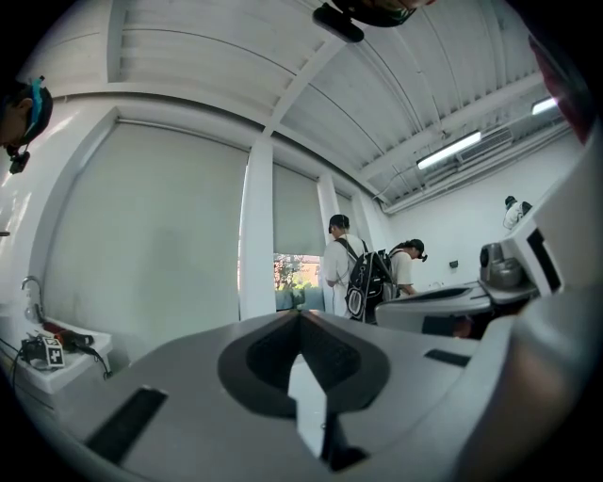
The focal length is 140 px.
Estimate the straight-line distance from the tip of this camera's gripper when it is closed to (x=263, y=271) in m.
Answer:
0.909

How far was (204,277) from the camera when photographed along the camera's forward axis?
838 millimetres

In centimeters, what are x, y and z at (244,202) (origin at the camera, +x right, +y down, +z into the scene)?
(-47.3, -31.2, 112.7)

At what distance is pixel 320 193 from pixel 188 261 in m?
1.684

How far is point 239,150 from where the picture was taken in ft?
4.247

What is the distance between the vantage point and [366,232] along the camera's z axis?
2.189 metres

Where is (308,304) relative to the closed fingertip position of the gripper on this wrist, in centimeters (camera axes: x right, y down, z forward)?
(7.1, 60.8, 126.1)

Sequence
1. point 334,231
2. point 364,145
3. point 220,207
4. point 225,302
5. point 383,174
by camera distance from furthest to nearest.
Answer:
point 383,174, point 364,145, point 334,231, point 220,207, point 225,302

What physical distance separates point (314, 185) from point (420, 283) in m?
2.924

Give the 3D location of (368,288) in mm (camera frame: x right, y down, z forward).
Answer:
(439, 315, 838)

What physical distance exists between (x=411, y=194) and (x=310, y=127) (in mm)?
2917

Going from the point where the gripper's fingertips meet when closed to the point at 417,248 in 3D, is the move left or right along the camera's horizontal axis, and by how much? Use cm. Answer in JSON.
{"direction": "right", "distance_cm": 127.6}

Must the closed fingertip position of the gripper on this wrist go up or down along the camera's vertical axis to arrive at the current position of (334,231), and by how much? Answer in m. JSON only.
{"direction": "up", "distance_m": 0.132}

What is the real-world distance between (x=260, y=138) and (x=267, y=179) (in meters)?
0.540

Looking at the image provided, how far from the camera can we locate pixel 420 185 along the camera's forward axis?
2616mm

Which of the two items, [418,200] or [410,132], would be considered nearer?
[410,132]

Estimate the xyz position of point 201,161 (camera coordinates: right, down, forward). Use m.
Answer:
(-0.877, -0.693, 1.006)

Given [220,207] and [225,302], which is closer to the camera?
[225,302]

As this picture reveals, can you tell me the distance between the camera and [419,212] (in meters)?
2.647

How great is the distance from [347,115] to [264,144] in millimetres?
1047

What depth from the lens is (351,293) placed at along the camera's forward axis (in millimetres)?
878

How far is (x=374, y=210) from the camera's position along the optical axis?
2610mm

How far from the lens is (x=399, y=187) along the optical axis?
2714 mm

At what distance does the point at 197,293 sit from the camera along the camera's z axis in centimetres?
77.7

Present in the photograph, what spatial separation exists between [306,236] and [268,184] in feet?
2.180

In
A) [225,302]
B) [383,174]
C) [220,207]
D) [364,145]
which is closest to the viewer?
[225,302]

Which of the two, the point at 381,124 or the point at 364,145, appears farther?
the point at 364,145
